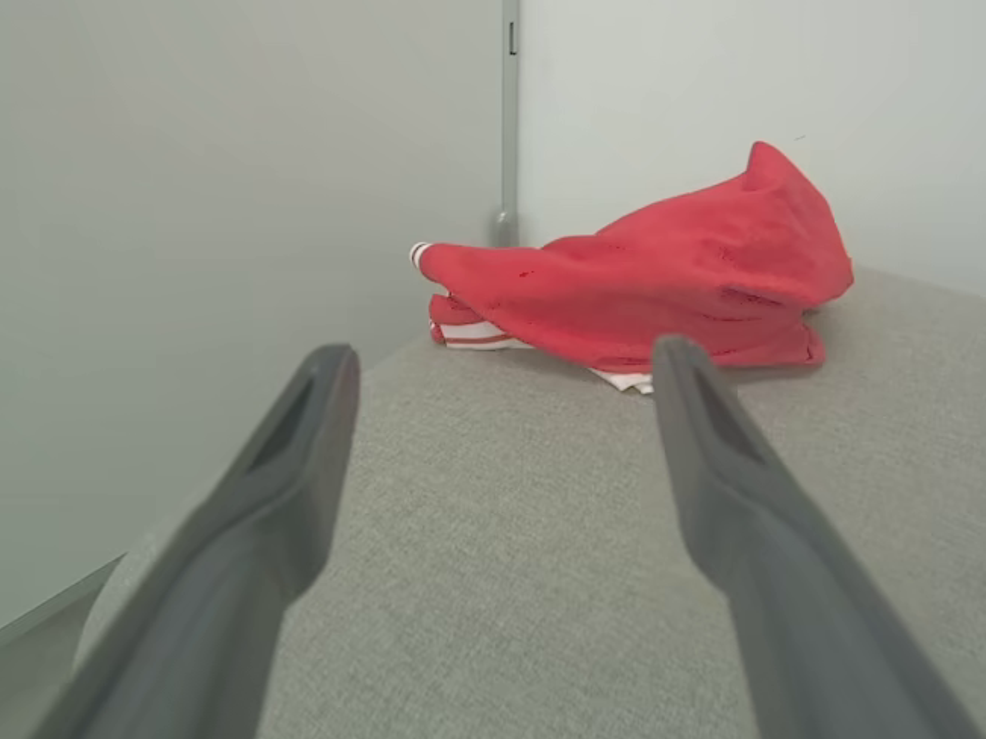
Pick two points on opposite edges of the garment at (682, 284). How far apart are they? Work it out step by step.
True span ≈ 21.1 cm
Opposite edges: (470, 349), (839, 237)
Span in the image = √((839 − 470)² + (349 − 237)²) = 386 px
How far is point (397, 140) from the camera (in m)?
0.74
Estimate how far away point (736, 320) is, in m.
0.36
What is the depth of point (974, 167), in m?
0.65
